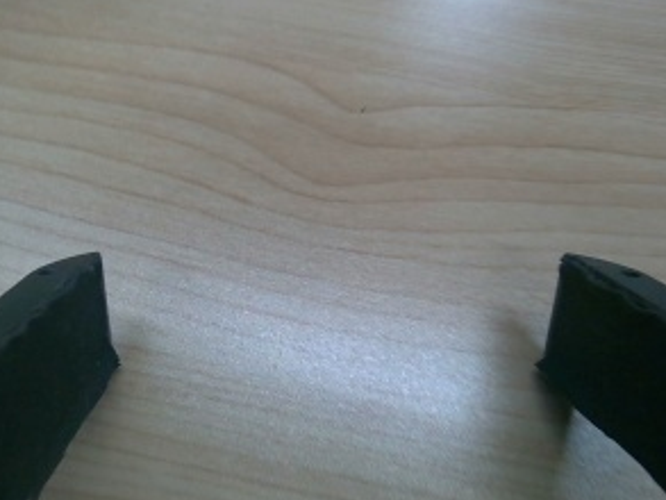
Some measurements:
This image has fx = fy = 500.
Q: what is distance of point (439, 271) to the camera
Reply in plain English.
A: The distance between the lens and point (439, 271) is 0.115 m.
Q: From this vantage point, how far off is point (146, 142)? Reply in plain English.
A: Point (146, 142) is at a depth of 0.126 m.
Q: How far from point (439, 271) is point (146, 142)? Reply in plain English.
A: Point (146, 142) and point (439, 271) sit about 0.081 m from each other.
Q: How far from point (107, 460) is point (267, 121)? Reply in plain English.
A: The distance from point (267, 121) to point (107, 460) is 0.090 m.
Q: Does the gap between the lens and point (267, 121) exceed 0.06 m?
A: Yes
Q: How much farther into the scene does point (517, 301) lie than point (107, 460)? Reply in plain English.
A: The distance from the camera to point (517, 301) exceeds that to point (107, 460) by 0.024 m.
